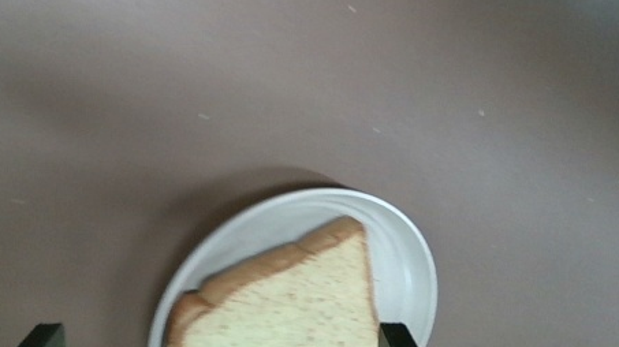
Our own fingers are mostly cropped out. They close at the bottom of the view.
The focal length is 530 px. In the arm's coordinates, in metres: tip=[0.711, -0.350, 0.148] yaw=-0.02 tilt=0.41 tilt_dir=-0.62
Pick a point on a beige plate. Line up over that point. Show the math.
Beige plate: pixel (411, 267)
Going straight down, the gripper lands at: (147, 163)
Error right in the picture ~ 0.175 m
Error up in the picture ~ -0.097 m
Picture right, in the arm's axes = (cos(yaw), sin(yaw)) = (cos(-0.02), sin(-0.02)) = (1.000, -0.020)
Picture up, in the arm's axes = (-sin(yaw), cos(yaw)) = (0.020, 1.000)
Move = error right * picture right + error up * picture up = 0.175 * (1.000, -0.020) + (-0.097) * (0.020, 1.000) = (0.173, -0.101) m
Goal = tip + move = (0.711, -0.350) + (0.173, -0.101) = (0.884, -0.451) m
Distance to move = sqrt(0.173**2 + (-0.101)**2) = 0.200 m
Lined up before moving (within 0.02 m)? 0.200 >= 0.02, so no
